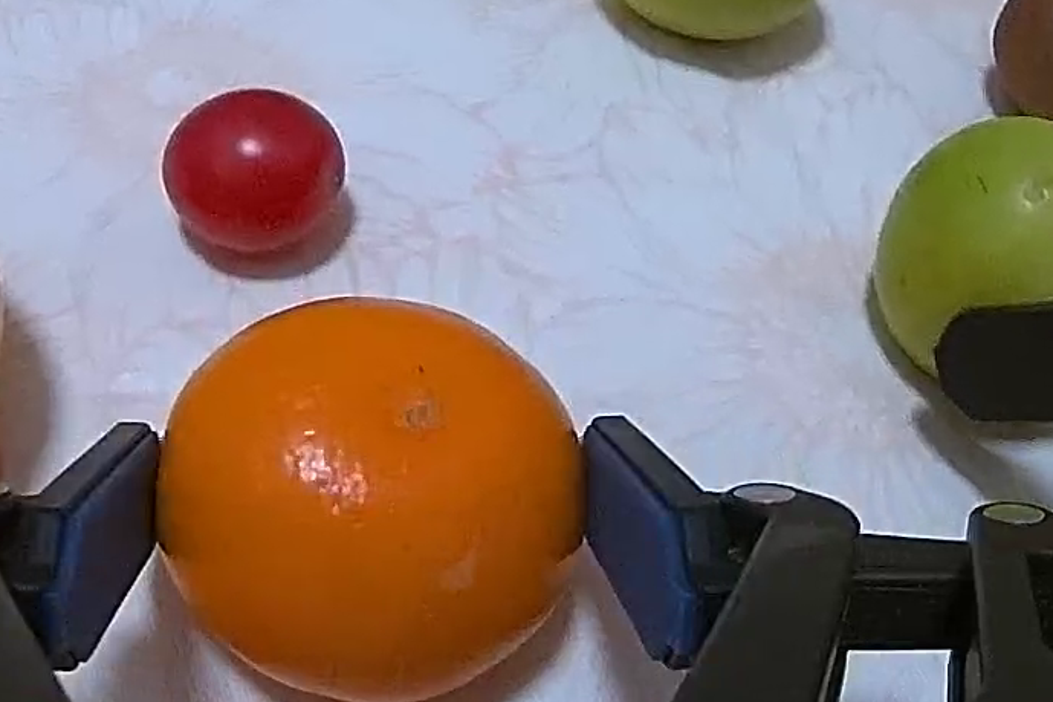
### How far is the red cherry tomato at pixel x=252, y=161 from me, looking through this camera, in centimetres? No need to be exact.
20 centimetres.

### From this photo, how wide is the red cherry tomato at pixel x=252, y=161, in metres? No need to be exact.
0.03 metres.

